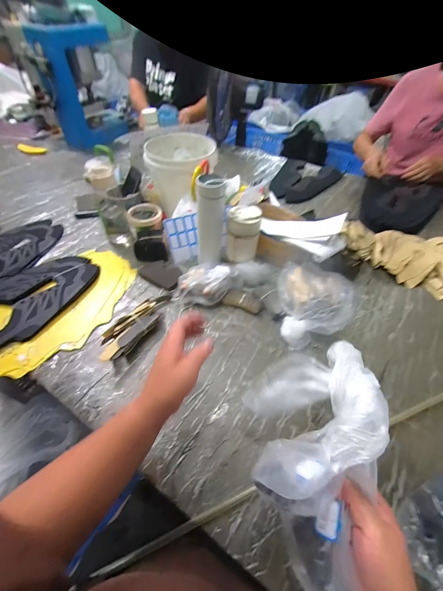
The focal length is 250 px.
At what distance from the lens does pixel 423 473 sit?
384mm

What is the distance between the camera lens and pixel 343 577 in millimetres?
239

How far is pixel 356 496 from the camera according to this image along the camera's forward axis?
267 millimetres

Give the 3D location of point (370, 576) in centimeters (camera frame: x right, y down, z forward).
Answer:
(13.4, 25.4, 22.8)

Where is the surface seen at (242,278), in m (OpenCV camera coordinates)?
(0.052, -0.042, 0.622)

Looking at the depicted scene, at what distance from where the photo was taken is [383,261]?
673 millimetres

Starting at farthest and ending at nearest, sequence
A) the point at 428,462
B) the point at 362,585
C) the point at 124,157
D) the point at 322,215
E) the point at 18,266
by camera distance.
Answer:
the point at 124,157, the point at 322,215, the point at 18,266, the point at 428,462, the point at 362,585

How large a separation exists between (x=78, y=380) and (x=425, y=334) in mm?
725

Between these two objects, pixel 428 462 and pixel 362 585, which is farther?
pixel 428 462

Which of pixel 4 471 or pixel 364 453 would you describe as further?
pixel 4 471

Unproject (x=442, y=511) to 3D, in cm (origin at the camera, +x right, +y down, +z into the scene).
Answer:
(26.4, 25.7, 30.1)

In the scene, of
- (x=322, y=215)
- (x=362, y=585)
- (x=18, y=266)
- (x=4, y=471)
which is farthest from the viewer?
(x=322, y=215)

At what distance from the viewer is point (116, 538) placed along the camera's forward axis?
1.219ft

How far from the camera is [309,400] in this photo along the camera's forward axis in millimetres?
354

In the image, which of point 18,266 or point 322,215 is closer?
point 18,266

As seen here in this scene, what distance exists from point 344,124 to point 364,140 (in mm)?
1087

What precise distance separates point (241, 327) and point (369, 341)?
0.906 ft

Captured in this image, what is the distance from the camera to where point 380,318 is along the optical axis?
57.7 cm

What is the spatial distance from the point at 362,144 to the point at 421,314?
821 mm

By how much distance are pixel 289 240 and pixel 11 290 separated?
0.661 metres

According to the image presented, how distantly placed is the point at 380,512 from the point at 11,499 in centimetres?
38.1

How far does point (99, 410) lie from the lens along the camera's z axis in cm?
43.9

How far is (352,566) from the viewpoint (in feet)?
0.789
